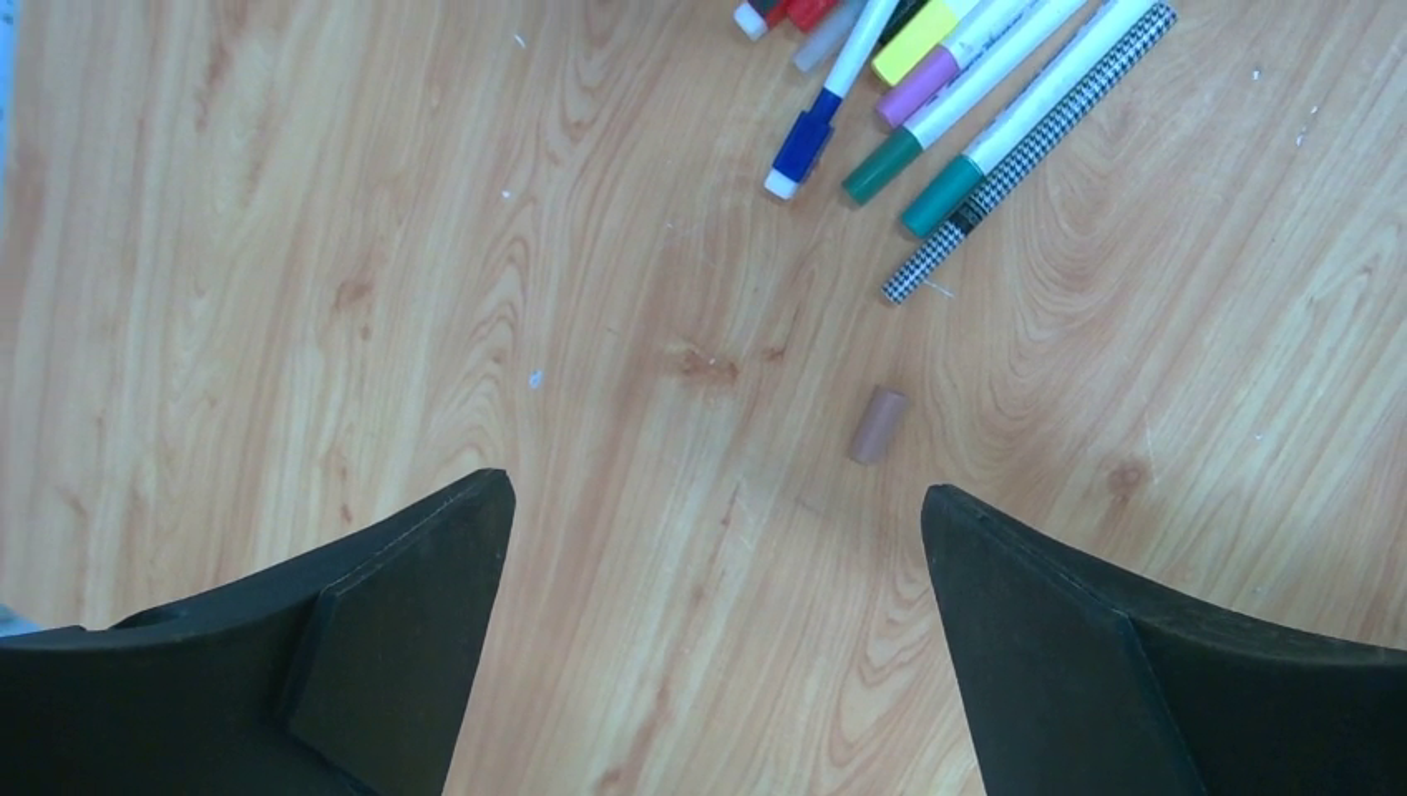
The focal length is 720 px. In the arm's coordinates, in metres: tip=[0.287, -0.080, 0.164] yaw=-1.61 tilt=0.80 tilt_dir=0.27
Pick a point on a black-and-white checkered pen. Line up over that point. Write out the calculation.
Black-and-white checkered pen: at (1017, 165)
Going straight down, the gripper lands at: (831, 407)
Gap right in the picture: about 0.064 m
Gap up in the picture: about 0.092 m
Picture right, in the arm's axes = (cos(yaw), sin(yaw)) = (cos(-1.61), sin(-1.61)) = (-0.039, -0.999)
Picture up, in the arm's axes = (-sin(yaw), cos(yaw)) = (0.999, -0.039)
Move = gap right * picture right + gap up * picture up = 0.064 * (-0.039, -0.999) + 0.092 * (0.999, -0.039) = (0.089, -0.068) m
Target = tip + move = (0.287, -0.080) + (0.089, -0.068) = (0.376, -0.148) m
Distance to move = sqrt(0.089^2 + (-0.068)^2) = 0.112 m
Lined up before moving (within 0.02 m)? 0.112 >= 0.02, so no
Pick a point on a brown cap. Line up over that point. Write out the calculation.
Brown cap: at (886, 407)
Going straight down, the gripper lands at: (831, 407)
Gap right in the picture: about 0.023 m
Gap up in the picture: about 0.003 m
Picture right, in the arm's axes = (cos(yaw), sin(yaw)) = (cos(-1.61), sin(-1.61)) = (-0.039, -0.999)
Picture up, in the arm's axes = (-sin(yaw), cos(yaw)) = (0.999, -0.039)
Move = gap right * picture right + gap up * picture up = 0.023 * (-0.039, -0.999) + 0.003 * (0.999, -0.039) = (0.002, -0.023) m
Target = tip + move = (0.287, -0.080) + (0.002, -0.023) = (0.289, -0.103) m
Distance to move = sqrt(0.002^2 + (-0.023)^2) = 0.023 m
Lined up before moving (within 0.02 m)? 0.023 >= 0.02, so no
